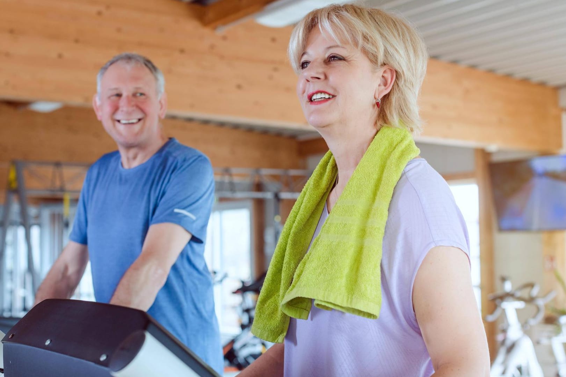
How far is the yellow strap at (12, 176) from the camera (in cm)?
684.4
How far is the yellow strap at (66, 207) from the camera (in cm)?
743.4
